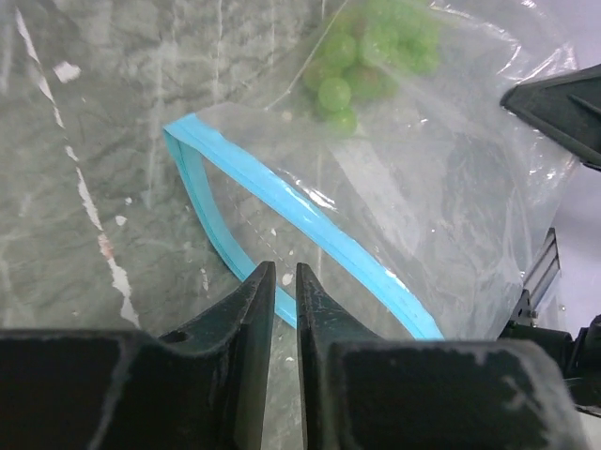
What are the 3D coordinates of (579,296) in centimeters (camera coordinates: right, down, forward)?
(47.8, 11.8, 61.9)

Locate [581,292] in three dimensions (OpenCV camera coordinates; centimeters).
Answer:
(47.8, 11.1, 61.5)

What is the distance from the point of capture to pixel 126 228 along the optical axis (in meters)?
0.153

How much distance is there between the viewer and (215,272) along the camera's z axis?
181 millimetres

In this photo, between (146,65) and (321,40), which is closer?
(146,65)

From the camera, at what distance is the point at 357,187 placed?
0.793 ft

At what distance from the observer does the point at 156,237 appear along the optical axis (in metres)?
0.161

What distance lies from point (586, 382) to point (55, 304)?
0.431 metres

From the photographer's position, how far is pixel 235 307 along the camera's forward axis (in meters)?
0.095

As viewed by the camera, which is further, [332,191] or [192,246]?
[332,191]

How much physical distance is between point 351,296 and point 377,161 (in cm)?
9.4

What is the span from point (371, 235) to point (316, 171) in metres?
0.071

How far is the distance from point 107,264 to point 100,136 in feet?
0.170

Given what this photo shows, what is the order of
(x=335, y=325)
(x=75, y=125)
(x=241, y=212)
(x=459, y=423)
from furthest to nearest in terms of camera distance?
(x=241, y=212) > (x=75, y=125) > (x=335, y=325) > (x=459, y=423)

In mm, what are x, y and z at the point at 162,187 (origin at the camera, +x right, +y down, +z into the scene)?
(-61, -18, 164)

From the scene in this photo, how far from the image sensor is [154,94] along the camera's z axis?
163mm

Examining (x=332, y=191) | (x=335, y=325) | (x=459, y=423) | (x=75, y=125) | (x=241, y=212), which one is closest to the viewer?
(x=459, y=423)

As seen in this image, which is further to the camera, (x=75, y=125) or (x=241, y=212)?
(x=241, y=212)

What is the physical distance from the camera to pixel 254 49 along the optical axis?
201mm

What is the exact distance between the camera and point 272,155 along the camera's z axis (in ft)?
0.670

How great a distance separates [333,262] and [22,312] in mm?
164

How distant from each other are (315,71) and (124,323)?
0.179 metres

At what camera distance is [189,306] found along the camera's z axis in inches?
6.73
